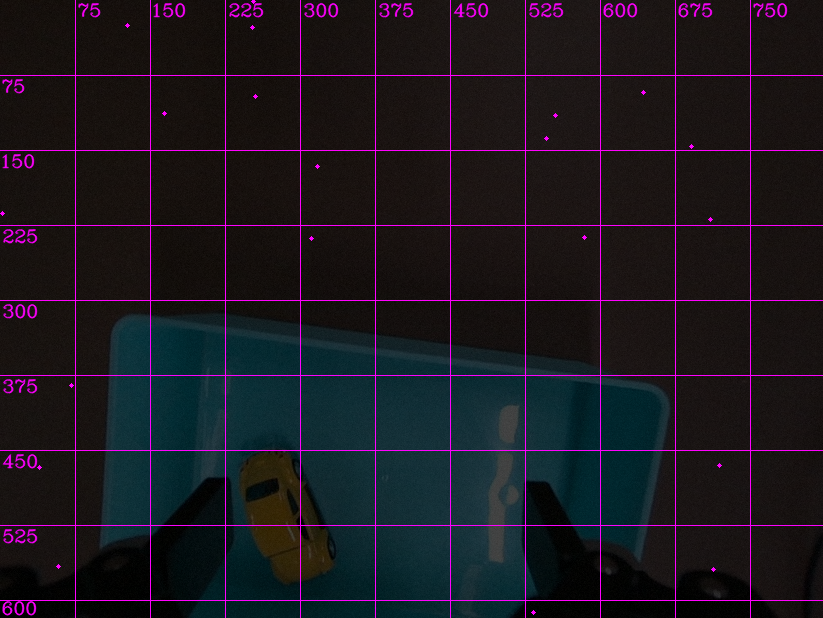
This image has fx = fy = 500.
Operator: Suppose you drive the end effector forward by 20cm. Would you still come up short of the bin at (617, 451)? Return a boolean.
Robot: false
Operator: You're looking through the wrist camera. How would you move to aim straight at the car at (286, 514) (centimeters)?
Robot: 8.1cm to the left; 11.0cm down
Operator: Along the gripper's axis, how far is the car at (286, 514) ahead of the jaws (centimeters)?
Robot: ~18.6cm
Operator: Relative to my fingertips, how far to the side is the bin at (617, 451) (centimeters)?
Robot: 14.6cm to the right
